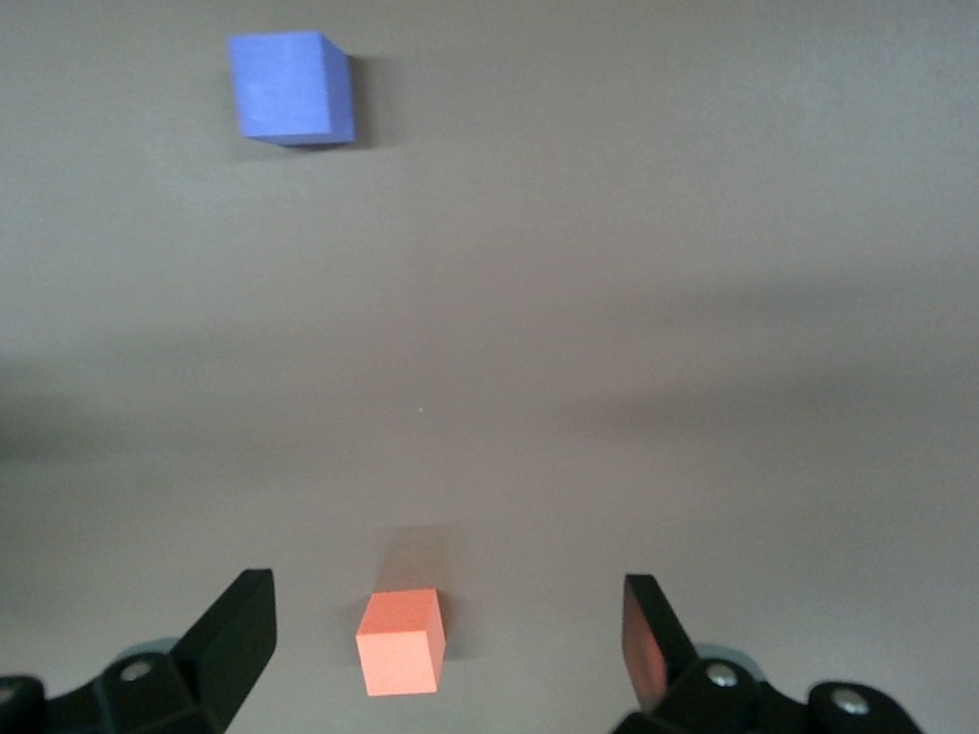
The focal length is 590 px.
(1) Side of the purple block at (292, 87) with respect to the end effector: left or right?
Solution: Left.
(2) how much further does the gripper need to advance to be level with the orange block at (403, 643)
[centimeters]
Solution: 30.9 centimeters.
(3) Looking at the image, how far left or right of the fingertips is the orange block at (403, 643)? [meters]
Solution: Left: 0.062 meters.
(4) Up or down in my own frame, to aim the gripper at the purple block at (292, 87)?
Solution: Up.
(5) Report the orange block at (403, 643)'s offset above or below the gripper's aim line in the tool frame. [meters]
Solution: Down: 0.207 meters.
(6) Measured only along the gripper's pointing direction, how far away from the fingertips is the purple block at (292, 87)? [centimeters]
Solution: 24.0 centimeters.
